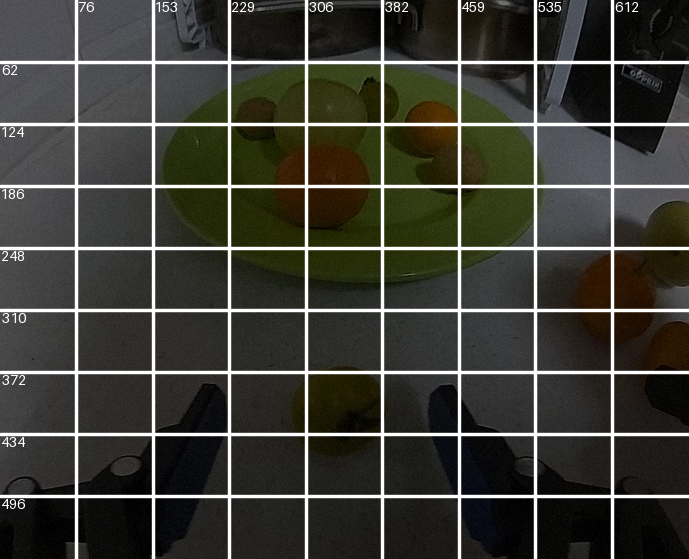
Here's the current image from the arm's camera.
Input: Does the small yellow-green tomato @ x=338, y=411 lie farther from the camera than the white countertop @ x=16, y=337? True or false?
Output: false
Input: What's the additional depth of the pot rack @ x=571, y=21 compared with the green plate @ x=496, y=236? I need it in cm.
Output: 4.4 cm
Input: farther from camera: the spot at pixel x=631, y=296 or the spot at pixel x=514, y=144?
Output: the spot at pixel x=514, y=144
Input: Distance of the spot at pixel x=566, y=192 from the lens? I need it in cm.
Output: 21.8 cm
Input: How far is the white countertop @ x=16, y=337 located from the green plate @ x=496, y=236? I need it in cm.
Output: 23.8 cm
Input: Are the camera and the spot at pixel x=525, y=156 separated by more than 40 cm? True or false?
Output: false
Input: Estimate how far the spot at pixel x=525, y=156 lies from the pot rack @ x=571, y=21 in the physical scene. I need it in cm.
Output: 13.7 cm
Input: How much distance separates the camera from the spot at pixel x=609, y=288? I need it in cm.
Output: 13.5 cm
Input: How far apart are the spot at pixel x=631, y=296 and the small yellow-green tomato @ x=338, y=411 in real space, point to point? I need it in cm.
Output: 12.7 cm
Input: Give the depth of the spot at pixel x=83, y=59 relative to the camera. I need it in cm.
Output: 27.1 cm
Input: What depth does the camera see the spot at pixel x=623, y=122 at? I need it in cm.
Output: 26.1 cm
